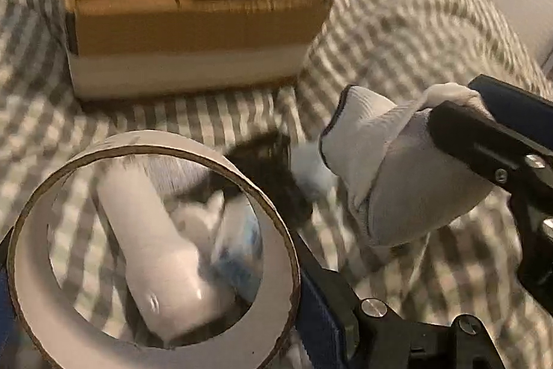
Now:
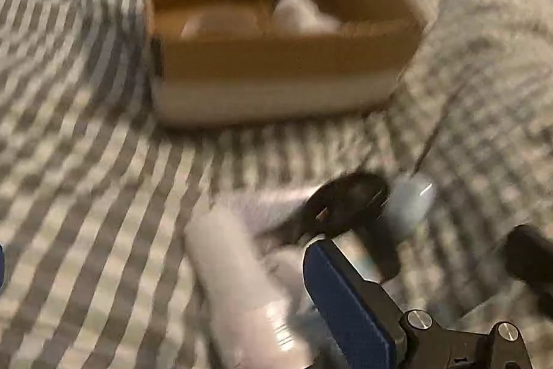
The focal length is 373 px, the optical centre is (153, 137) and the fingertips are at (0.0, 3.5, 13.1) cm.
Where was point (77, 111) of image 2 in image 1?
out of view
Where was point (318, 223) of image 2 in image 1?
[226, 183]
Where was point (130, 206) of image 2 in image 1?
[47, 170]
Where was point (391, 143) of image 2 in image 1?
[301, 114]
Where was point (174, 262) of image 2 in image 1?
[88, 219]
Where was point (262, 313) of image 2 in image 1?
[174, 265]
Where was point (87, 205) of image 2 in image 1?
[6, 170]
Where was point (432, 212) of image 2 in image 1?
[342, 176]
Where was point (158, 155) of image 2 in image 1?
[74, 125]
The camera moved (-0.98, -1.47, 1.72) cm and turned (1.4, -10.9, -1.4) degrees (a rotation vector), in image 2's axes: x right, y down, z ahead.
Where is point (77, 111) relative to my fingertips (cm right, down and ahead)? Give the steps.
Match in image 1: out of view, so can't triangulate
Depth by eye ≈ 26.1 cm
Right of the camera = (x − centre x) × depth / focal length = (77 − 153) × 26.1 / 373 = -5.3 cm
Down from the camera = (y − centre y) × depth / focal length = (111 − 137) × 26.1 / 373 = -1.8 cm
Offset = (right, down, depth) − fingertips = (-5.3, -1.8, 26.1) − (0.0, 3.5, 13.1) = (-5.3, -5.3, 13.0) cm
Between the fingers? no
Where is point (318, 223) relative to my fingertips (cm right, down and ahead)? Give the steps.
Match in image 1: (226, 183)
Lens distortion: too large to triangulate
Depth by eye ≈ 19.7 cm
Right of the camera ≈ 9.6 cm
Down from the camera ≈ 5.0 cm
Offset = (right, down, depth) − fingertips = (9.6, 5.0, 19.7) − (0.0, 3.5, 13.1) = (9.6, 1.5, 6.6) cm
Between the fingers? no
